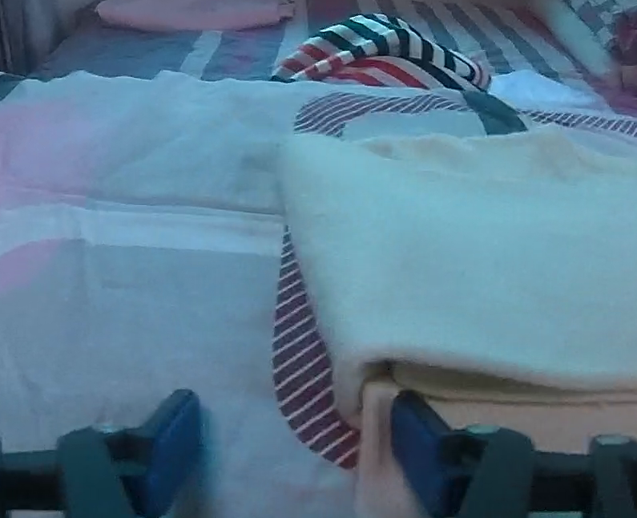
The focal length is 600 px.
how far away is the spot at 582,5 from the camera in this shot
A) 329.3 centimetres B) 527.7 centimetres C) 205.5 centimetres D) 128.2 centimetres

D)

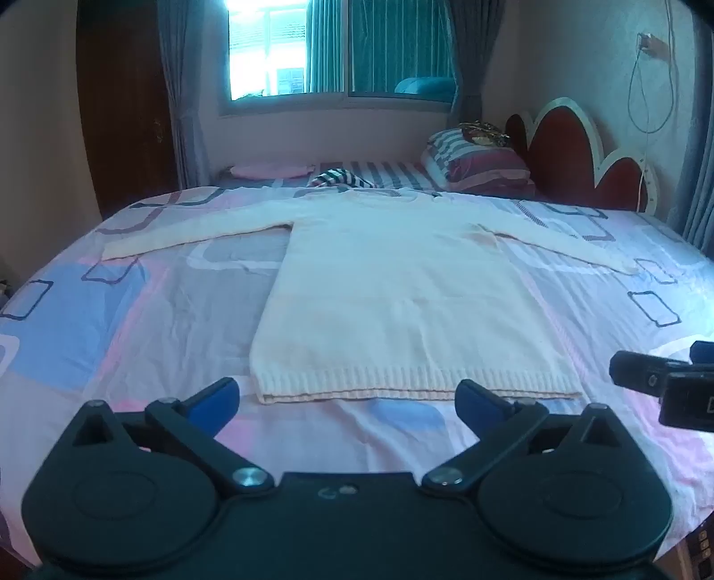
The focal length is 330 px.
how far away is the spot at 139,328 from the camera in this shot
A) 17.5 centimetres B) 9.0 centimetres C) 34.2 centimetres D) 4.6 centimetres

C)

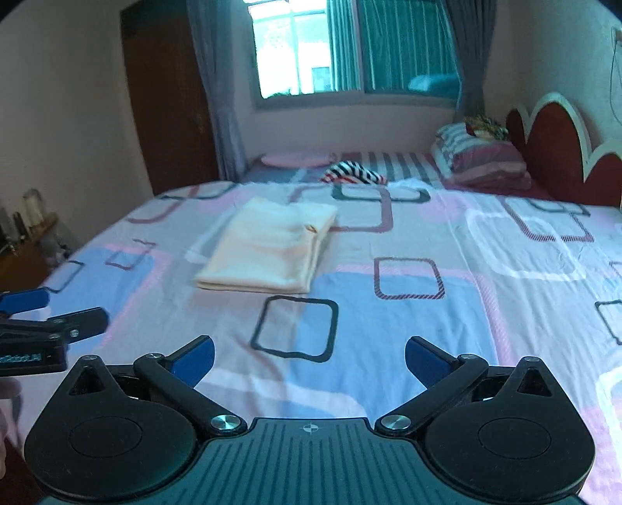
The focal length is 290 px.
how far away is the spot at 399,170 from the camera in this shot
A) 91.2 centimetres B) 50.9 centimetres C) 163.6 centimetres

C)

